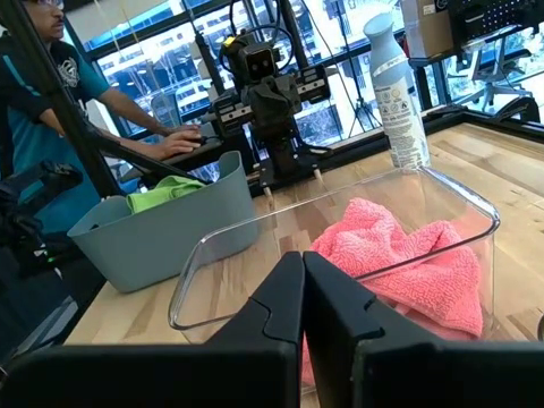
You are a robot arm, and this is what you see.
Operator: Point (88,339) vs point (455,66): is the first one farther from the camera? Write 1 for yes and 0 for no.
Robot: 0
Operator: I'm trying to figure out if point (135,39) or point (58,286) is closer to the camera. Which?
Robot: Point (58,286) is the nearer one.
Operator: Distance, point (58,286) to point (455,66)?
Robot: Roughly 375 centimetres.
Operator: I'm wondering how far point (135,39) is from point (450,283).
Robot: About 394 centimetres.
